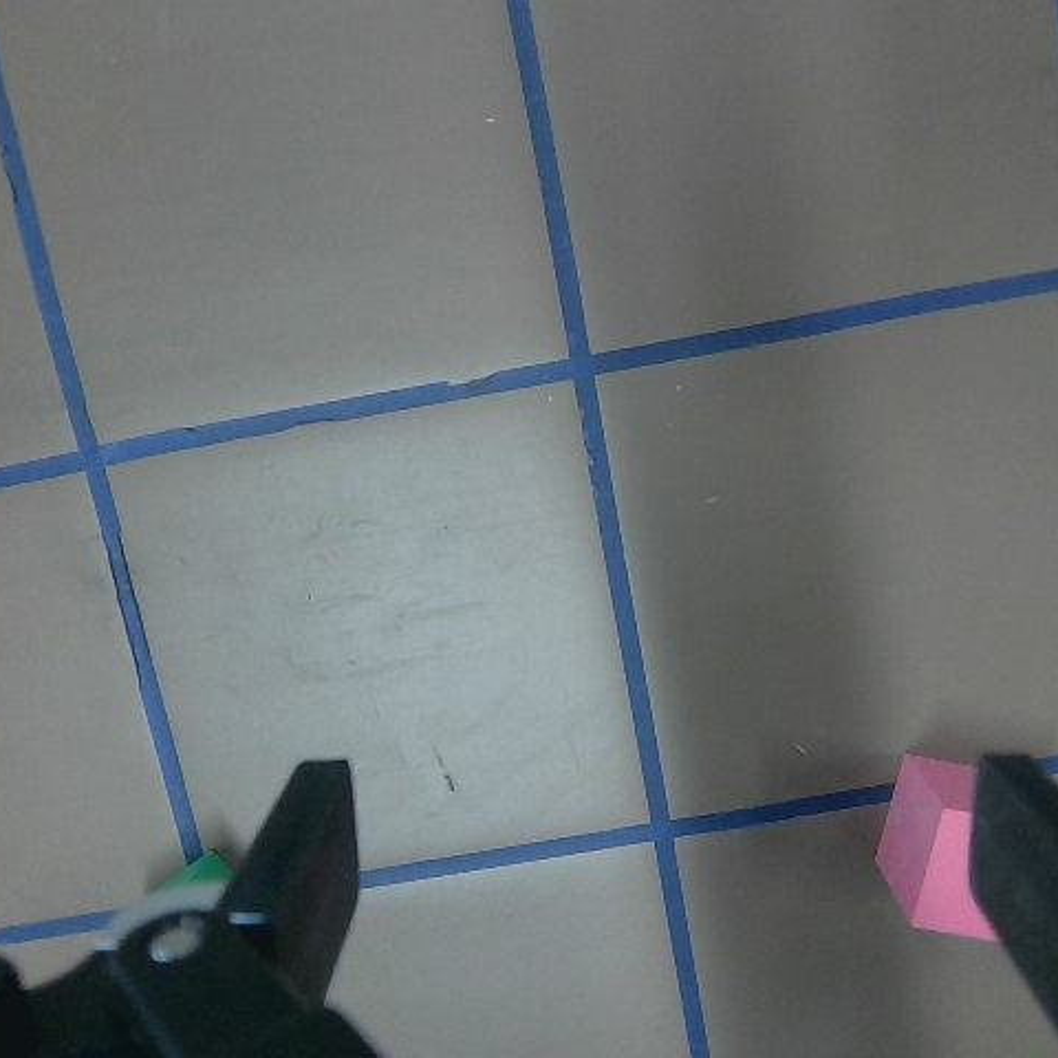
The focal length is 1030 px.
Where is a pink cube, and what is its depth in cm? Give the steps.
Position in the image: (926, 838)
Endpoints: (919, 757), (940, 930)
Apparent size = √((940 - 919)² + (930 - 757)²) = 174 px
True size ≈ 8.0 cm
Distance = focal length × true size / apparent size = 1030 × 8.0 / 174 = 47.4 cm
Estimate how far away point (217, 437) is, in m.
0.48
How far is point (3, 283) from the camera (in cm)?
47.1
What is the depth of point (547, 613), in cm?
50.0
